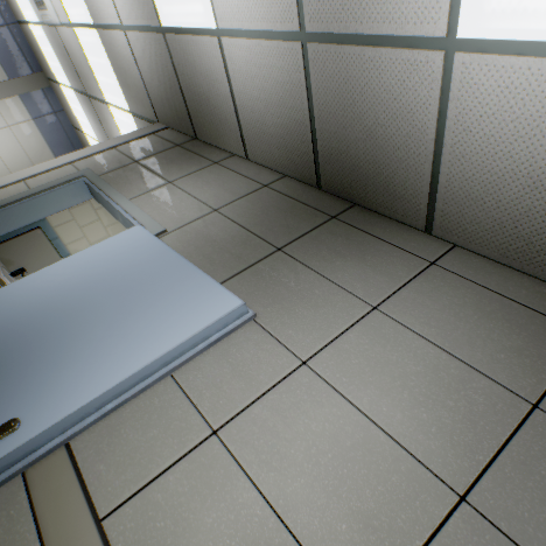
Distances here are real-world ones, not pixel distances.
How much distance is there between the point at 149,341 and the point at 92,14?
4983 millimetres

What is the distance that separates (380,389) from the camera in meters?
1.51

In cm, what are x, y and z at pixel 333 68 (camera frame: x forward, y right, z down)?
(229, 37, -119)

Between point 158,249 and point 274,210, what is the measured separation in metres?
0.90

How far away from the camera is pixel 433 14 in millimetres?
1680

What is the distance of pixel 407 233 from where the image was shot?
233 centimetres

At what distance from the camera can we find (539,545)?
0.98 meters

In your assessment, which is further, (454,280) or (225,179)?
(225,179)

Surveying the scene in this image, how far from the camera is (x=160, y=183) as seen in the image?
360 centimetres

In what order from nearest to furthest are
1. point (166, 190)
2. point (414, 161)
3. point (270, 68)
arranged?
point (414, 161)
point (270, 68)
point (166, 190)

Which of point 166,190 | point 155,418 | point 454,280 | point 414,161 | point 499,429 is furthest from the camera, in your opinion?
point 166,190

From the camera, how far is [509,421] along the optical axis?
1286 millimetres

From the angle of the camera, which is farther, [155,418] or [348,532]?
[155,418]

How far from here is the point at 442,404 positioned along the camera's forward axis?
1.39m

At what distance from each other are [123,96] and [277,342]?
203 inches

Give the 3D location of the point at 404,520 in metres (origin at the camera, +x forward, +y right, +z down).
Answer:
(1.11, 0.43, 0.81)

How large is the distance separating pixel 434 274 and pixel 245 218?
56.3 inches

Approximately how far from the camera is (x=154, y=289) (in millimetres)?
2037

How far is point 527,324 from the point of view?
161 centimetres

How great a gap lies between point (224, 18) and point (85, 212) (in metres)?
2.87

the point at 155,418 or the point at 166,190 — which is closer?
the point at 155,418

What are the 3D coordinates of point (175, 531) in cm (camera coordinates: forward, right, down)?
(124, -33, 89)

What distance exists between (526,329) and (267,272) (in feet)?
4.58
